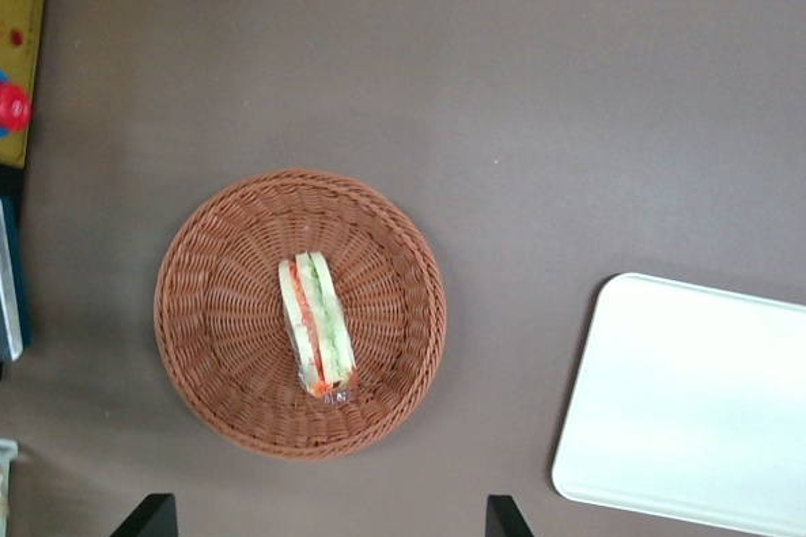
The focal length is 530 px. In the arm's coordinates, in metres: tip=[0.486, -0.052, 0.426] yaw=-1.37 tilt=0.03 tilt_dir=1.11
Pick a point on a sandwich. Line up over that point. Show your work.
Sandwich: at (316, 328)
Spot straight below the gripper: (371, 326)
Offset right in the picture ≈ -0.049 m
Offset up in the picture ≈ 0.009 m
Picture right, in the arm's axes = (cos(yaw), sin(yaw)) = (cos(-1.37), sin(-1.37)) = (0.199, -0.980)
Picture up, in the arm's axes = (-sin(yaw), cos(yaw)) = (0.980, 0.199)
Move = offset right × picture right + offset up × picture up = -0.049 × (0.199, -0.980) + 0.009 × (0.980, 0.199) = (-0.001, 0.050) m
Target = tip + move = (0.486, -0.052) + (-0.001, 0.050) = (0.485, -0.002) m
Length of the move = √((-0.001)² + 0.050²) = 0.050 m
Already lined up (within 0.02 m)? 0.050 ≥ 0.02, so no
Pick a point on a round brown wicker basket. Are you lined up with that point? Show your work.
Round brown wicker basket: at (215, 278)
Spot straight below the gripper: (371, 326)
Offset right in the picture ≈ -0.167 m
Offset up in the picture ≈ 0.054 m
Picture right, in the arm's axes = (cos(yaw), sin(yaw)) = (cos(-1.37), sin(-1.37)) = (0.199, -0.980)
Picture up, in the arm's axes = (-sin(yaw), cos(yaw)) = (0.980, 0.199)
Move = offset right × picture right + offset up × picture up = -0.167 × (0.199, -0.980) + 0.054 × (0.980, 0.199) = (0.020, 0.174) m
Target = tip + move = (0.486, -0.052) + (0.020, 0.174) = (0.506, 0.122) m
Length of the move = √(0.020² + 0.174²) = 0.175 m
Lined up (within 0.02 m)? 0.175 ≥ 0.02, so no
